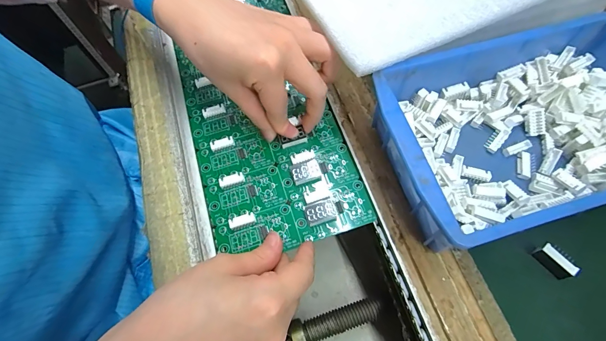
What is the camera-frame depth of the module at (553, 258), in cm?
23.2
